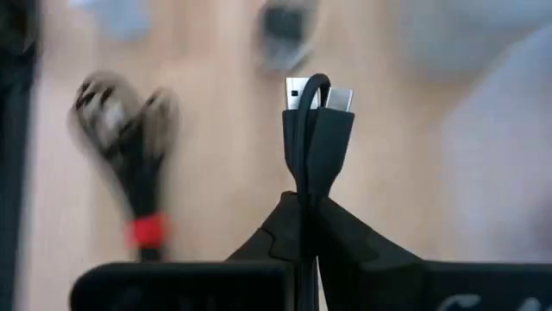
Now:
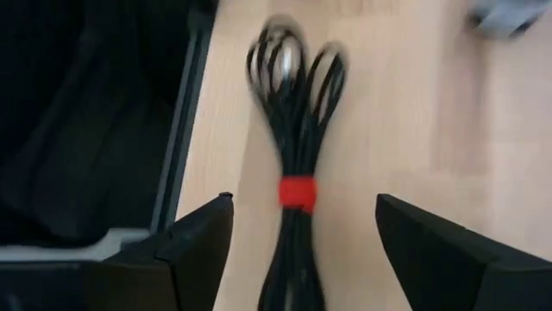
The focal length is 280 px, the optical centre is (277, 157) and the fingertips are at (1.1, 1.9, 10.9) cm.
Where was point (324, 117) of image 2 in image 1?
[159, 157]
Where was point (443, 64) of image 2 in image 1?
[247, 101]
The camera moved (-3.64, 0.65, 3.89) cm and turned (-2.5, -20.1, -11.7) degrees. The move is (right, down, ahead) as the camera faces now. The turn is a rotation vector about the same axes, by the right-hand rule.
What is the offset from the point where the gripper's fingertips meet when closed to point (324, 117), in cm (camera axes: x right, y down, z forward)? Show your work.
Same point in image 1: (159, 157)
Lens distortion: small
Corrected for the turn = (159, 157) rotated by (2.5, 20.1, 11.7) degrees = (266, 133)
Parallax in x = 266 - 324 = -58 px
Pixels from centre = 266 - 277 = -11 px
Depth = (focal length * move right - pixels from centre * move ahead) / parallax = (280 * (-3.64) - (-11) * 3.89) / (-58) = (-1019.2 - (-42.79)) / (-58) = -976.41 / (-58) = 16.8 cm
Right of the camera = (x - centre x) * depth / focal length = (324 - 277) * 16.8 / 280 = 2.8 cm
Down from the camera = (y - centre y) * depth / focal length = (117 - 157) * 16.8 / 280 = -2.4 cm
From the fingertips = (right, down, depth) - fingertips = (2.8, -2.4, 16.8) - (1.1, 1.9, 10.9) = (1.7, -4.3, 5.9) cm
If I closed now, would that point be between the fingertips? no
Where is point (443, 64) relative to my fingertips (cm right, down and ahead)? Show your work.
Same point in image 1: (247, 101)
Lens distortion: small
Corrected for the turn = (247, 101) rotated by (2.5, 20.1, 11.7) degrees = (360, 91)
Parallax in x = 360 - 443 = -83 px
Pixels from centre = 360 - 277 = 83 px
Depth = (focal length * move right - pixels from centre * move ahead) / parallax = (280 * (-3.64) - 83 * 3.89) / (-83) = (-1019.2 - 322.87) / (-83) = -1342.07 / (-83) = 16.2 cm
Right of the camera ~ 9.8 cm
Down from the camera ~ -5.4 cm
From the fingertips = (right, down, depth) - fingertips = (9.8, -5.4, 16.2) - (1.1, 1.9, 10.9) = (8.7, -7.3, 5.3) cm
If I closed now, would that point be between the fingertips? no
